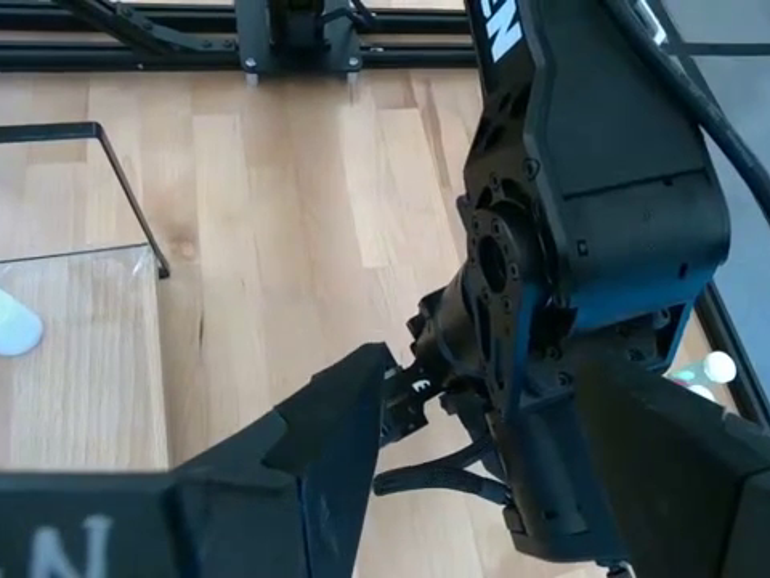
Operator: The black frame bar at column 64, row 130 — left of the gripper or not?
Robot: Yes.
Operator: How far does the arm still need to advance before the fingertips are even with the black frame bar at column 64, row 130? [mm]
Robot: That'd be 199 millimeters.
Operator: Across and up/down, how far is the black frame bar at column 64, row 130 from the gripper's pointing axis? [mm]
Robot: It's 208 millimeters left and 37 millimeters up.
